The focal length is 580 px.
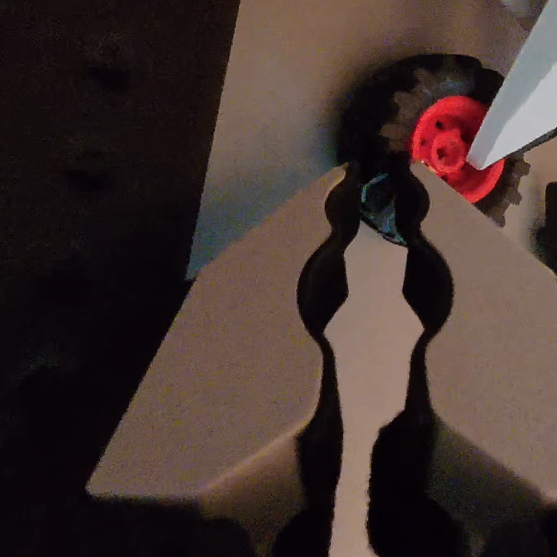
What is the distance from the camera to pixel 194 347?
86 millimetres

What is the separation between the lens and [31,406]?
123mm

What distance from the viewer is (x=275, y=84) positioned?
0.15 metres

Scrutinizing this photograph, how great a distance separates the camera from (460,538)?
0.586 feet

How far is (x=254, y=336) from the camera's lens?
0.09 m
